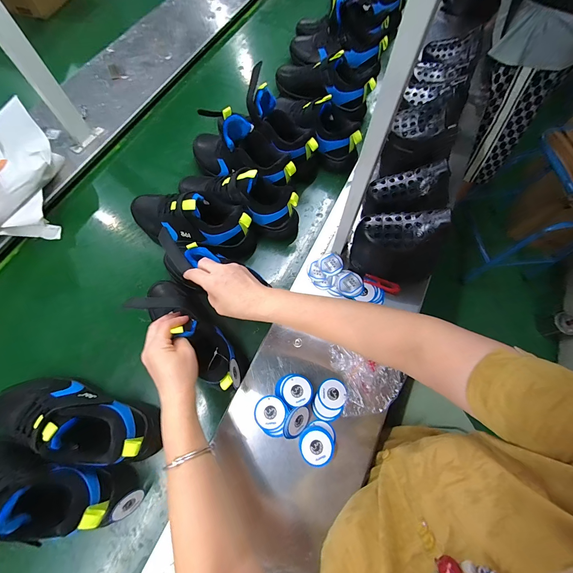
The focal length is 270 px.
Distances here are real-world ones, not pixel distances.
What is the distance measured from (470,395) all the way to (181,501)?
33.6cm

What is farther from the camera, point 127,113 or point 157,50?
point 157,50

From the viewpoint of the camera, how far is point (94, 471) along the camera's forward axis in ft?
1.280

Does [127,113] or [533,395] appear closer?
[533,395]

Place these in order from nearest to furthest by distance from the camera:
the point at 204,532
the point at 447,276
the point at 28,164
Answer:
the point at 204,532 < the point at 28,164 < the point at 447,276

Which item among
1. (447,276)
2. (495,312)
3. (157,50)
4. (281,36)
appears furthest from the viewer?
(447,276)

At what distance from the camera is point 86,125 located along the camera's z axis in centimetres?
66.4

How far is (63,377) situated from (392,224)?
0.633 metres

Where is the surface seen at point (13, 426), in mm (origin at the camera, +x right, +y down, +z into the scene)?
(-412, 212, 411)

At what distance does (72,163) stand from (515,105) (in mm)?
1253

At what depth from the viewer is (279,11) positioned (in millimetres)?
942

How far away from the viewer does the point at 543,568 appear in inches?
6.66

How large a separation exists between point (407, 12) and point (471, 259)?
157.0cm

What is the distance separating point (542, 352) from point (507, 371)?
5.003ft

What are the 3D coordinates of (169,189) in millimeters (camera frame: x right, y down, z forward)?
(-287, -239, 675)

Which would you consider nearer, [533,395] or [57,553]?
[533,395]

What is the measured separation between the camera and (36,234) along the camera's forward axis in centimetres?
59.7

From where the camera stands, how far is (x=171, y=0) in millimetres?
907

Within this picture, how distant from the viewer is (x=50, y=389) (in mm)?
443

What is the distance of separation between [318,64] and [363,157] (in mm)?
529

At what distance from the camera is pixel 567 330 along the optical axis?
1202 mm

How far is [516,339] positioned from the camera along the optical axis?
137.9 centimetres

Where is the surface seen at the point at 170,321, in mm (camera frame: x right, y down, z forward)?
(-169, 51, 397)
